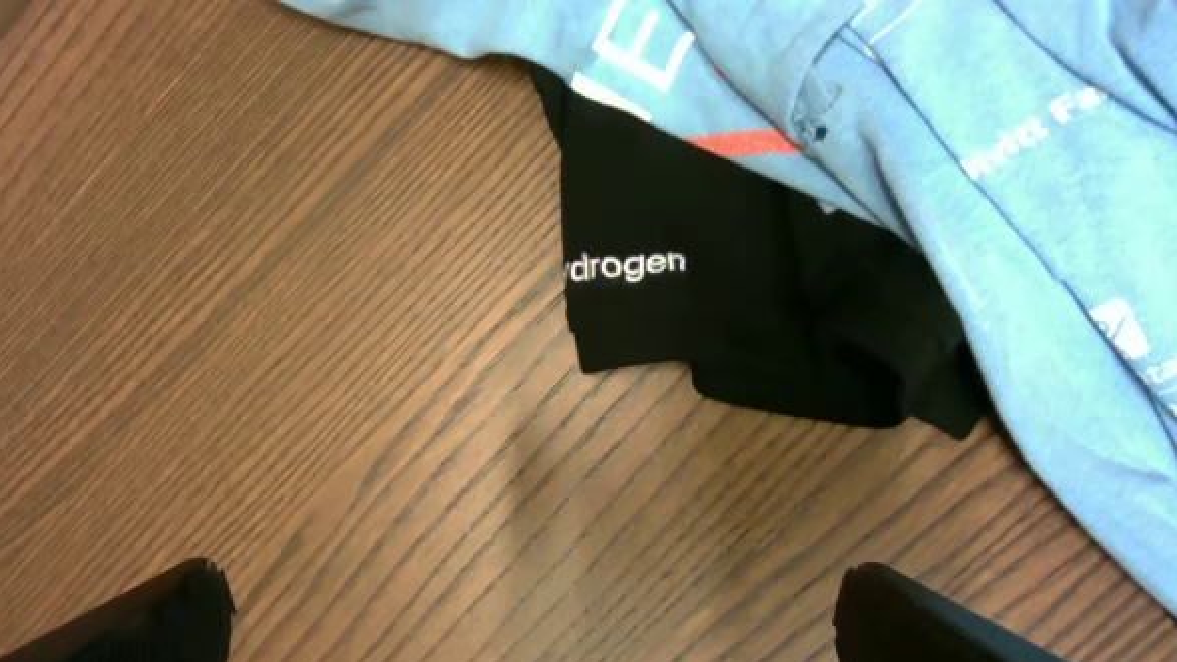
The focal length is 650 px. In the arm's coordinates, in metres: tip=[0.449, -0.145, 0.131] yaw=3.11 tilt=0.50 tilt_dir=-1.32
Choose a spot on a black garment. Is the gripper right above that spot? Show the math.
Black garment: at (789, 299)
Going straight down, the gripper lands at: (592, 475)
Gap right in the picture ≈ 0.065 m
Gap up in the picture ≈ 0.059 m
Picture right, in the arm's axes = (cos(yaw), sin(yaw)) = (cos(3.11), sin(3.11)) = (-1.000, 0.032)
Picture up, in the arm's axes = (-sin(yaw), cos(yaw)) = (-0.032, -1.000)
Move = gap right * picture right + gap up * picture up = 0.065 * (-1.000, 0.032) + 0.059 * (-0.032, -1.000) = (-0.067, -0.057) m
Target = tip + move = (0.449, -0.145) + (-0.067, -0.057) = (0.382, -0.202) m
Distance to move = sqrt((-0.067)^2 + (-0.057)^2) = 0.088 m
Lined up (within 0.02 m)? 0.088 >= 0.02, so no
